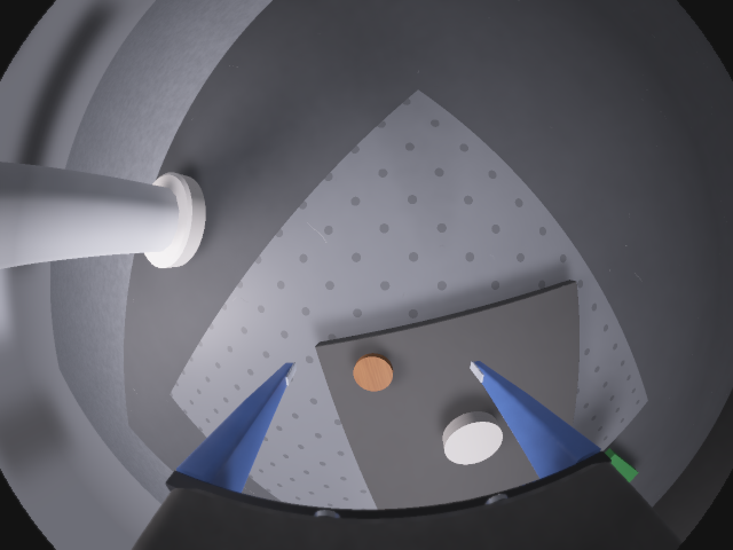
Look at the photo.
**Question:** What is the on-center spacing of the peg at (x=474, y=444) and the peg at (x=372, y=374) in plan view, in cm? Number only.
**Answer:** 9.8

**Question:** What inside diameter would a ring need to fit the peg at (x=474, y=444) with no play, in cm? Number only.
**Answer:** 4.6

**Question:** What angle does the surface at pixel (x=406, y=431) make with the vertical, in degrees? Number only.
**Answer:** 90

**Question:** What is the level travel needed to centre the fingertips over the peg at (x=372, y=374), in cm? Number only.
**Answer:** 2.7

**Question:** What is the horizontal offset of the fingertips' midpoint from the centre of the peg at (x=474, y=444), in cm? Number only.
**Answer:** 10.7

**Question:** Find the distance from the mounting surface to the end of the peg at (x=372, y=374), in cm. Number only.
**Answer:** 0.6

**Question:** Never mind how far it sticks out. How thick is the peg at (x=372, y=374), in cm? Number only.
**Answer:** 2.7

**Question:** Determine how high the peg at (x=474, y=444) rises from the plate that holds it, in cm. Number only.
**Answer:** 1.4

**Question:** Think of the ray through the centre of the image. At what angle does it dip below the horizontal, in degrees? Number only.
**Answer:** 80

